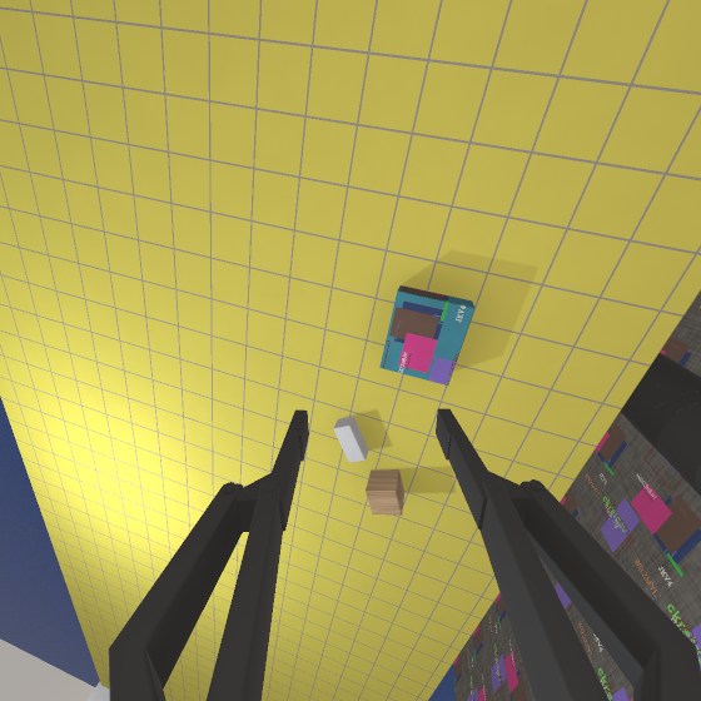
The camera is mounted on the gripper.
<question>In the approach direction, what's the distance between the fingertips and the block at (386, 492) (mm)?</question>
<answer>It's 138 millimeters.</answer>
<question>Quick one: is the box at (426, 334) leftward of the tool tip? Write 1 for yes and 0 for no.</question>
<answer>0</answer>
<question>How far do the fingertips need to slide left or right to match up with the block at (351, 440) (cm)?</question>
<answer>Just about 1.2 centimeters to the left.</answer>
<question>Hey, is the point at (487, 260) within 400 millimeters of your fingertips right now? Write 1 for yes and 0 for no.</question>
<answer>1</answer>
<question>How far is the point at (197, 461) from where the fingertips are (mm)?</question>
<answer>430 millimeters away.</answer>
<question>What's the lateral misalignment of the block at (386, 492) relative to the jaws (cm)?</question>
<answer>From here, 3.0 centimeters to the right.</answer>
